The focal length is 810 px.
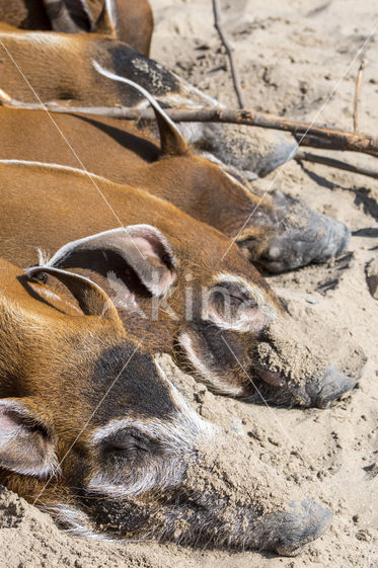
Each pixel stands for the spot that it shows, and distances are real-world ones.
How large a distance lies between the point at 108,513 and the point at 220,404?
2.52 feet

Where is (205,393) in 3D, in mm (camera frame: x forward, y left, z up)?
(3068, -61, -414)

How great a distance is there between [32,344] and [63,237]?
0.80m

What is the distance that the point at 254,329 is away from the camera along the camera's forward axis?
3.39 m

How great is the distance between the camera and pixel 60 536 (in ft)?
7.95

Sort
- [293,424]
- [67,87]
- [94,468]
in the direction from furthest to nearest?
[67,87]
[293,424]
[94,468]

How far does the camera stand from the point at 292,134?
4.71 metres

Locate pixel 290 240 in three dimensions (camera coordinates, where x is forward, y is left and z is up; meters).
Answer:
(4.12, -0.51, 0.22)

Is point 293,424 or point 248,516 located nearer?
point 248,516

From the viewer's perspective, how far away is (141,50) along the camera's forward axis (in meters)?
5.45

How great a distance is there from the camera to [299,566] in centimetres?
247

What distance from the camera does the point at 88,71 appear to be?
15.1 feet

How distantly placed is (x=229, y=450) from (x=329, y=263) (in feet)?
6.11

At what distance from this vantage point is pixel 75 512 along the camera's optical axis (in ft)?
8.18

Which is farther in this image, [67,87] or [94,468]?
[67,87]

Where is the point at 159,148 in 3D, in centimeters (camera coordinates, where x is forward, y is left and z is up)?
(413, 15, 69)

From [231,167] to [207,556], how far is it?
8.28ft

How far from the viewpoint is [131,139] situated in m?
4.13

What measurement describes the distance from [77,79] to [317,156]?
150 cm

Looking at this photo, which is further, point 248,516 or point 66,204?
point 66,204

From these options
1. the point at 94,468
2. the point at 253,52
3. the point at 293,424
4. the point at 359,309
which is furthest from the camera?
the point at 253,52

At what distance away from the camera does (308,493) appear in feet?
8.96

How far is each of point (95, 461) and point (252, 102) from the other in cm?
362
